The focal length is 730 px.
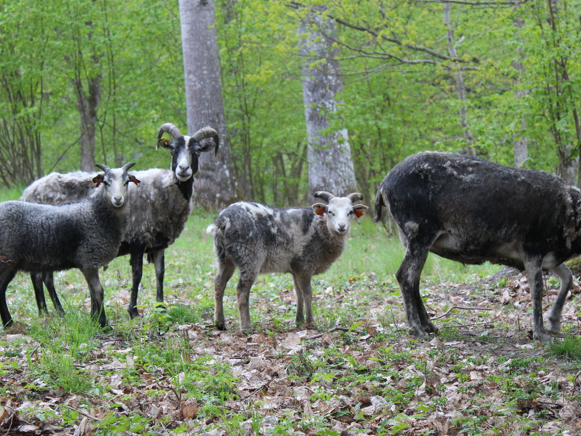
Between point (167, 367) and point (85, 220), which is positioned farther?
point (85, 220)

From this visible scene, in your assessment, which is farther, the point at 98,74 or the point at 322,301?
the point at 98,74

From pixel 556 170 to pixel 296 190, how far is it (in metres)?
16.6

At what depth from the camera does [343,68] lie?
67.7 feet

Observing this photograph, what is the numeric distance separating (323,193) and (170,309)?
2.22 meters

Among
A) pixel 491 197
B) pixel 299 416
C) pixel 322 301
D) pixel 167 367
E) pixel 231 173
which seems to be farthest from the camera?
pixel 231 173

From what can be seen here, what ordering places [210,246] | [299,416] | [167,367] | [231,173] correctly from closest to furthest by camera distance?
[299,416]
[167,367]
[210,246]
[231,173]

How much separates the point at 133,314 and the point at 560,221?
15.9 feet

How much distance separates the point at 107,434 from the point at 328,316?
435 centimetres

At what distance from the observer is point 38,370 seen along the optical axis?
5.54 m

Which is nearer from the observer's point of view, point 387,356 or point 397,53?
point 387,356

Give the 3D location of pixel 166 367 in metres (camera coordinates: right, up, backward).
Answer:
(-1.02, -1.23, -5.93)

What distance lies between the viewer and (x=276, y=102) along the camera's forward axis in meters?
22.9

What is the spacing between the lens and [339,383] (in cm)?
567

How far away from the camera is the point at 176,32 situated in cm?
2195

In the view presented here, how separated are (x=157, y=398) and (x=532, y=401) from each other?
272 centimetres

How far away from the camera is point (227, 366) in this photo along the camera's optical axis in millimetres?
5952

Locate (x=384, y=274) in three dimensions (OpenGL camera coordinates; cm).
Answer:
(148, -90, -1147)

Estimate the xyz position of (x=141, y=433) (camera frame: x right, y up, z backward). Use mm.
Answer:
(-920, -1326, -4436)

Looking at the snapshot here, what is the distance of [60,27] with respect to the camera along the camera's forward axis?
65.6 ft

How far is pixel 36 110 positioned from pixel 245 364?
14.3 meters

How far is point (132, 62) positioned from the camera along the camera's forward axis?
70.2ft

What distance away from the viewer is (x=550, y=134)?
474 inches
